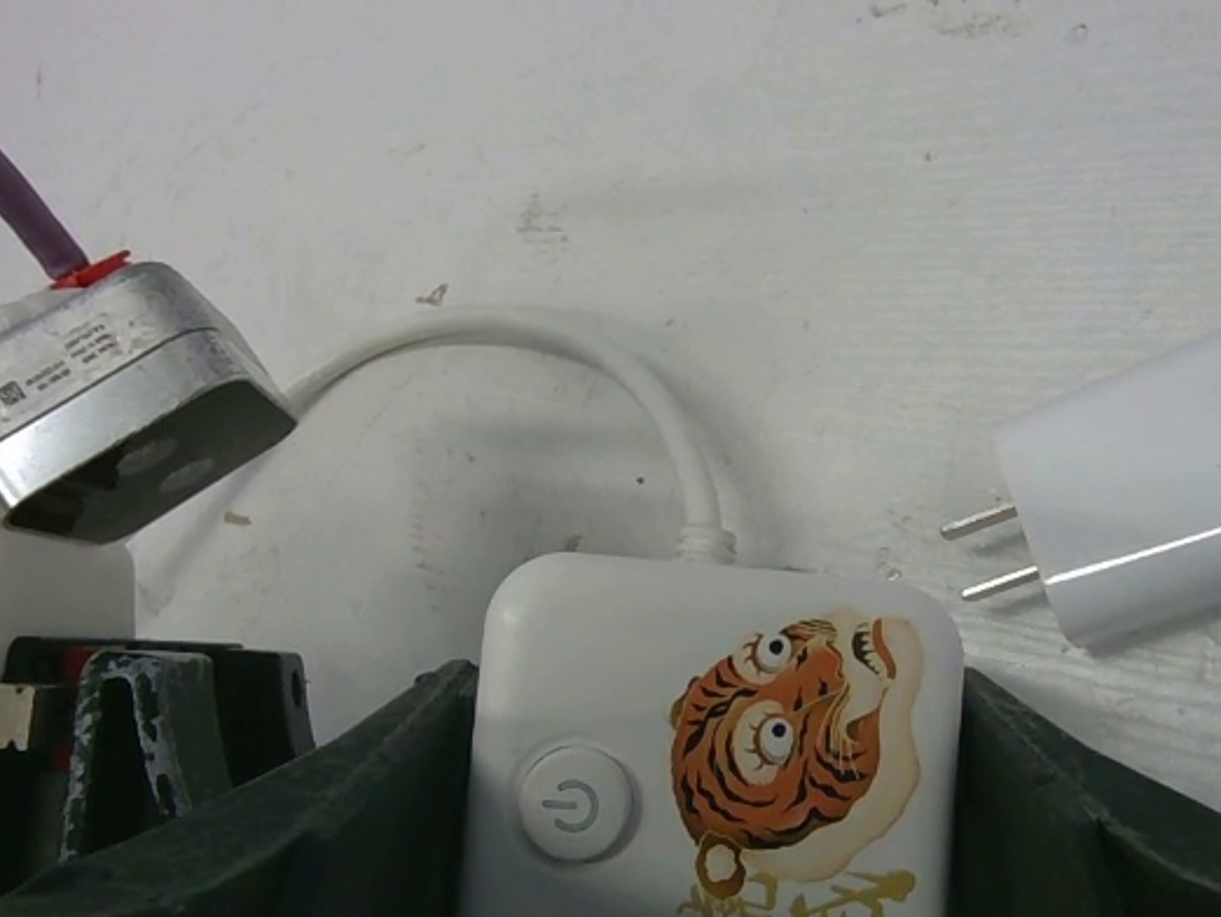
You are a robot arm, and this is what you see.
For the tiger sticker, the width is 0.03 m.
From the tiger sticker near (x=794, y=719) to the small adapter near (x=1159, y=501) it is 0.09 m.
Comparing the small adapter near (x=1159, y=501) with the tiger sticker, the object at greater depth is the small adapter.
